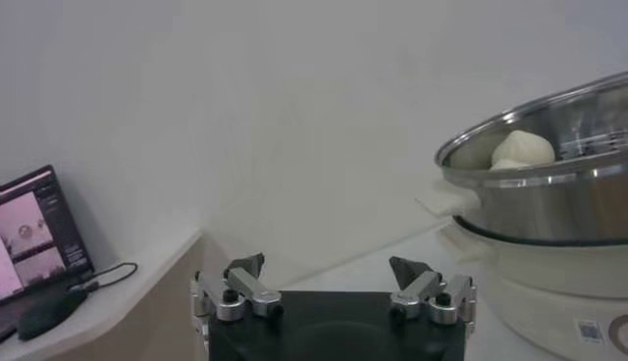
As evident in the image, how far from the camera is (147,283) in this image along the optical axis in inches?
20.03

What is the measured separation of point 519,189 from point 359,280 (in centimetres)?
42.3

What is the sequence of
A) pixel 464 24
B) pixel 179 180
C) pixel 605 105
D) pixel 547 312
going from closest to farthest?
pixel 547 312 → pixel 605 105 → pixel 464 24 → pixel 179 180

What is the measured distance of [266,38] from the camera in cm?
67.2

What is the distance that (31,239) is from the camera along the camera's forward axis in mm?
742

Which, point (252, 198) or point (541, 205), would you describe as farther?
point (252, 198)

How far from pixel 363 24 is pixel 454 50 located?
0.635 feet

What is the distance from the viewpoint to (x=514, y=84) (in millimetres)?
663

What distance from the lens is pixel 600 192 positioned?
0.795 feet

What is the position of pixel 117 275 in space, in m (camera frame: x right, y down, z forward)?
(-0.381, 0.173, 0.621)

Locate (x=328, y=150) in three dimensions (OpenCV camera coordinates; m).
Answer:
(0.031, -0.077, 0.707)

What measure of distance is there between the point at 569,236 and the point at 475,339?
195 millimetres

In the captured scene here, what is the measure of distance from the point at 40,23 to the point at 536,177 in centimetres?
94.3

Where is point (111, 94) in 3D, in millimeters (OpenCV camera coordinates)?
(-449, -202, 711)

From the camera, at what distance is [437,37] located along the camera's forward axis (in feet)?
2.140

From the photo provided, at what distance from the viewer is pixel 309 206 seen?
2.399 feet

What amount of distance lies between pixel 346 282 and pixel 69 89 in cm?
73.9

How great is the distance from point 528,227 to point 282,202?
20.41 inches

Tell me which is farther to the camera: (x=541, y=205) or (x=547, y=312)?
(x=547, y=312)

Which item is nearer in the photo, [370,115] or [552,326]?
[552,326]

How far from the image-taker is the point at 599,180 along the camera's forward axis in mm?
240

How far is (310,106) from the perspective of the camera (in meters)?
0.692

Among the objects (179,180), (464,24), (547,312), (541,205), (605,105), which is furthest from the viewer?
(179,180)
